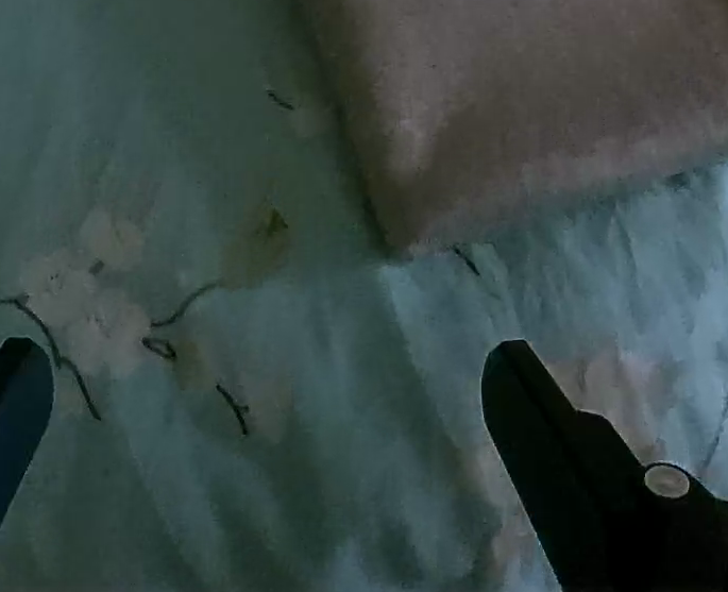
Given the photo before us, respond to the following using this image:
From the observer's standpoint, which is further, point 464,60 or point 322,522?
point 464,60

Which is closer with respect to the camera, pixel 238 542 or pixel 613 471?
pixel 613 471

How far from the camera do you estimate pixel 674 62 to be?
0.206 meters

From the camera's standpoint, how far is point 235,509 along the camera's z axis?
0.544 ft

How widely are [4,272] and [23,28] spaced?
0.386 feet

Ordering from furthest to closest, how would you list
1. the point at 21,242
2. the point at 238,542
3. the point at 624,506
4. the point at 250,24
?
the point at 250,24, the point at 21,242, the point at 238,542, the point at 624,506

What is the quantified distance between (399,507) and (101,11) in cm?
22.0

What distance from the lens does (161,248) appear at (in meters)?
0.194

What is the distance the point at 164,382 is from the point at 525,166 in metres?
0.119

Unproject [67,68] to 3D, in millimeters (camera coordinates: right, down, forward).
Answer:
(-114, -86, 224)

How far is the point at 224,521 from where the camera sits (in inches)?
6.47

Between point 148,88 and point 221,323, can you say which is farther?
point 148,88

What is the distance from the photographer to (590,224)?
0.664 ft

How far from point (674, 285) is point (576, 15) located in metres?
0.100

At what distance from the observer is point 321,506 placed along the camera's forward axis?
0.167 metres

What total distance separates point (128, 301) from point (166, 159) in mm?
52

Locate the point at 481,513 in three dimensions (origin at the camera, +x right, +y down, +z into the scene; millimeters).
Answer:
(33, 59, 169)

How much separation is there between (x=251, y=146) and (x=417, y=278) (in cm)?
7.2

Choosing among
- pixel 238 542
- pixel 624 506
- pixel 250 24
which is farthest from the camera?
pixel 250 24

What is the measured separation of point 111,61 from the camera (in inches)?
8.92

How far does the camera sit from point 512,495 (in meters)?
0.172

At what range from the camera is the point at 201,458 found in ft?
0.558

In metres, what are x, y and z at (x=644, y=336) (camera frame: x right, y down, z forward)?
(0.087, 0.015, 0.191)
